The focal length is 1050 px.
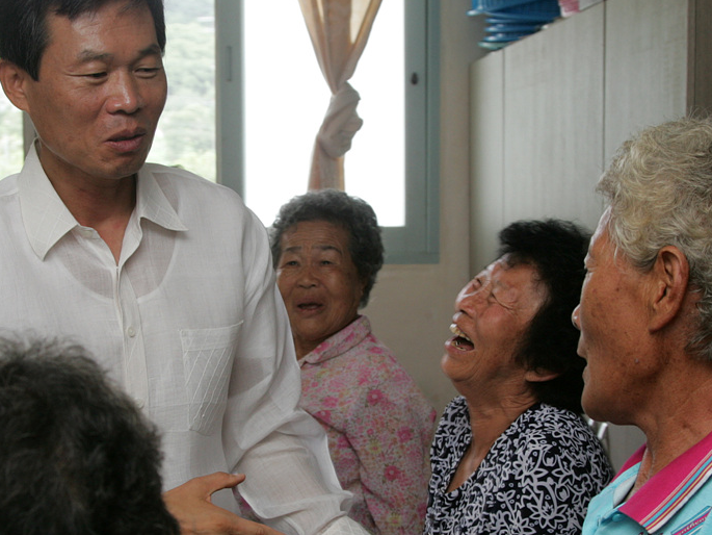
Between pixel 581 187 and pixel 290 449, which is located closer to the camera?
pixel 290 449

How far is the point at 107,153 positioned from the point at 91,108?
64 millimetres

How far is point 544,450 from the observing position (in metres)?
1.53

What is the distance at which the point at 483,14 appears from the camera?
4014 mm

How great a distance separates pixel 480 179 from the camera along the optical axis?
408 centimetres

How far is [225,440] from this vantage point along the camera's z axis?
1.67 metres

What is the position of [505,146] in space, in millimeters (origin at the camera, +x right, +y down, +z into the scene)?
(529, -428, 3799)

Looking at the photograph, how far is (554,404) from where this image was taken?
1706 millimetres

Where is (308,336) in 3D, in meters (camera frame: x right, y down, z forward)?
(-0.12, 0.17, 2.62)

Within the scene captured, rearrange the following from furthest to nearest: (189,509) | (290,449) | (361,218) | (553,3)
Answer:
(553,3) > (361,218) > (290,449) > (189,509)

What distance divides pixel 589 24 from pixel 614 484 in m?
2.11

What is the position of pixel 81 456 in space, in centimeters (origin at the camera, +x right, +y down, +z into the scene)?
(-21, 14, 78)

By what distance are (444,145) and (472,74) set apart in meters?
0.29

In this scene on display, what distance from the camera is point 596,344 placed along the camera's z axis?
3.95 feet

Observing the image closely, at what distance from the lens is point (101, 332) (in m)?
1.46

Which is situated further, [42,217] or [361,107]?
[361,107]

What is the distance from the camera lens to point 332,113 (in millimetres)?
3963

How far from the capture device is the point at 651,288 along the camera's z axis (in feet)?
3.75

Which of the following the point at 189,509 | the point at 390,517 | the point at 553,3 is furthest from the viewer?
the point at 553,3

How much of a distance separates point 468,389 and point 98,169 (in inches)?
27.6

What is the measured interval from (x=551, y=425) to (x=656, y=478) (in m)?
0.46

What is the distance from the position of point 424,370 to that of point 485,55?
1.23 metres

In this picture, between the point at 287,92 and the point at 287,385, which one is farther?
the point at 287,92
